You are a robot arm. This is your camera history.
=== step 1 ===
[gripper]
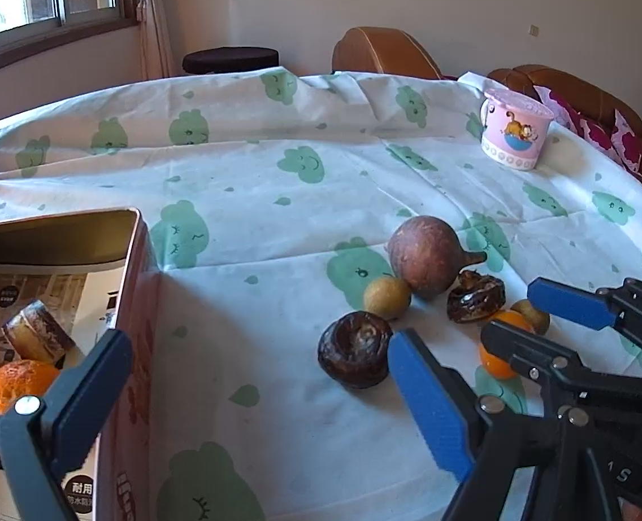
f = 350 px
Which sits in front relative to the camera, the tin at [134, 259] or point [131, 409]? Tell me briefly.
Closer: point [131, 409]
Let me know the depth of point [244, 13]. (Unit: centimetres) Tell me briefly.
188.2 cm or so.
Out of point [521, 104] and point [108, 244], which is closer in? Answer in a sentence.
Point [108, 244] sits closer.
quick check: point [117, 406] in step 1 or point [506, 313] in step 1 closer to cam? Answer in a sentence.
The closer one is point [117, 406] in step 1.
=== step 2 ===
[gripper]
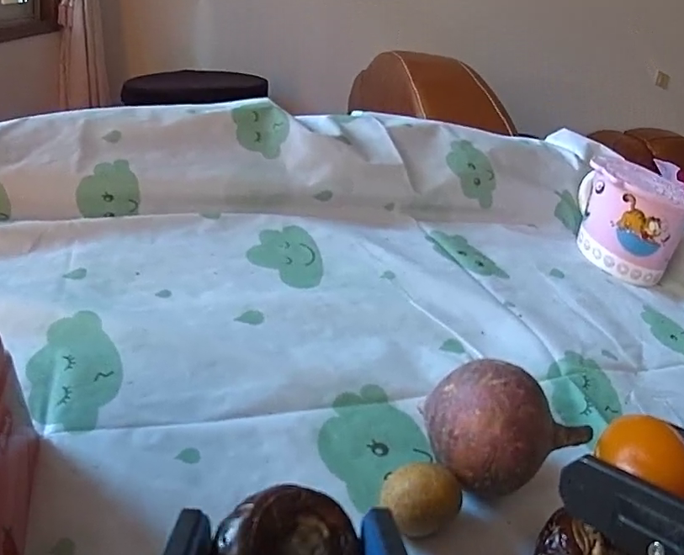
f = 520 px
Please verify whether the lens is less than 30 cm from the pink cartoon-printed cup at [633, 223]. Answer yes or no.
No
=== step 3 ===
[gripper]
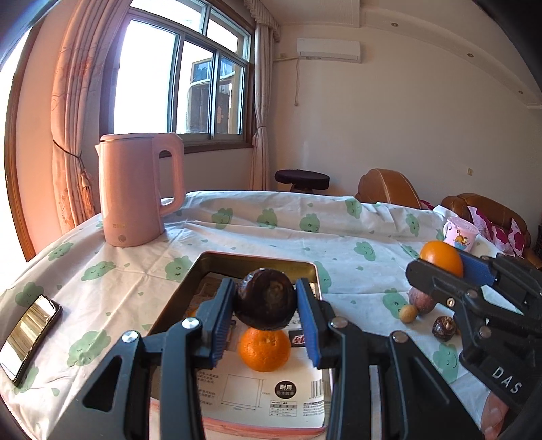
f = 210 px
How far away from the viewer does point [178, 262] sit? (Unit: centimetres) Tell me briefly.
Approximately 30.5 cm.
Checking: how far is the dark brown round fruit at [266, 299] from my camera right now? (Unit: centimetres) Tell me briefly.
Maybe 10.5 cm.
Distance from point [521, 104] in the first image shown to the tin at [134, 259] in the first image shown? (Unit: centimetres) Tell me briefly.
About 45.6 cm apart.
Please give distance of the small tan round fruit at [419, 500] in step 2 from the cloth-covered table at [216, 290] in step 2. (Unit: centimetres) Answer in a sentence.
It comes to 15.9 cm.
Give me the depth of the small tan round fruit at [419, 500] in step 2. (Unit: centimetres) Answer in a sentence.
Its depth is about 14.3 cm.
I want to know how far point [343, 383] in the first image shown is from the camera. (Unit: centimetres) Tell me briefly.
15.2 cm or so.
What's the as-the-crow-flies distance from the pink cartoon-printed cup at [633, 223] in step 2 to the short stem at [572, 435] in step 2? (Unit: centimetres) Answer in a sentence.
My estimate is 27.3 cm.
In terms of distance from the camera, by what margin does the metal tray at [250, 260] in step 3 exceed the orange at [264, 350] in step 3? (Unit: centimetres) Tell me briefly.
Looks like 11.2 cm.
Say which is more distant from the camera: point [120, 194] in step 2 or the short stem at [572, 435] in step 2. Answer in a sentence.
Point [120, 194] in step 2 is the more distant one.
